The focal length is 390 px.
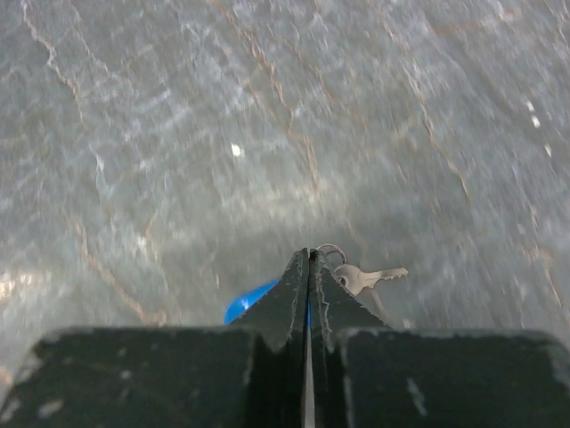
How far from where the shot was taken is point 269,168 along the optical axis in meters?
0.172

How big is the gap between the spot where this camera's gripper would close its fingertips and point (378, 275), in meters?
0.032

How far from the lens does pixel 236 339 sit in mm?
33

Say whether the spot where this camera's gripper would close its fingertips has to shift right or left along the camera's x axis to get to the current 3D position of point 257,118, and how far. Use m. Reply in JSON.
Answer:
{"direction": "left", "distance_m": 0.022}

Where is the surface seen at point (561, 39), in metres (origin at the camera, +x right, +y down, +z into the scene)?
(0.124, -0.078, 0.162)

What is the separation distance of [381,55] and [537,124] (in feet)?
0.245

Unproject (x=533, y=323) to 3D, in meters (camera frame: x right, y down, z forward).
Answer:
(0.099, 0.044, 0.145)

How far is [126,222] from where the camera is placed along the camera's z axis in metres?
0.178

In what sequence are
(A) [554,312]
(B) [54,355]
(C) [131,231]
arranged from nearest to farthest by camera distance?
(B) [54,355] < (A) [554,312] < (C) [131,231]

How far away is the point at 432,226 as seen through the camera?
158 mm

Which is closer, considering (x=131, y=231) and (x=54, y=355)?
(x=54, y=355)

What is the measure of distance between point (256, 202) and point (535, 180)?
0.120 meters

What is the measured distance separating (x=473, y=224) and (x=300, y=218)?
0.073 metres

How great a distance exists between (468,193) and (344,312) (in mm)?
102

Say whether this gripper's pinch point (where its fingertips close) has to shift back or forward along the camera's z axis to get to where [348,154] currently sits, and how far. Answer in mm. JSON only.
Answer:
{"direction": "forward", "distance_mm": 19}

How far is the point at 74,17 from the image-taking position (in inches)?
7.92

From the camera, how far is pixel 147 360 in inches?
1.27

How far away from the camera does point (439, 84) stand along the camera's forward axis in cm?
16.7

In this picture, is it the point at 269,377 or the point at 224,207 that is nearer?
the point at 269,377

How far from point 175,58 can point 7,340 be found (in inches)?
5.82

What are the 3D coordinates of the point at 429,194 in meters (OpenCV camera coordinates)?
(0.062, -0.008, 0.160)

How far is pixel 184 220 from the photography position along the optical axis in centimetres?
17.4

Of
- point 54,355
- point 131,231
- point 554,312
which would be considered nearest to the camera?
point 54,355

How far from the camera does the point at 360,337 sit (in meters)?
0.032

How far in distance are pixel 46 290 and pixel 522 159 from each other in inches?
8.50

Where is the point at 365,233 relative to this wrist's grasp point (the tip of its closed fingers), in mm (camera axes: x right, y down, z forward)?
(25, -9, 12)

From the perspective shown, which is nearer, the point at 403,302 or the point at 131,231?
the point at 403,302
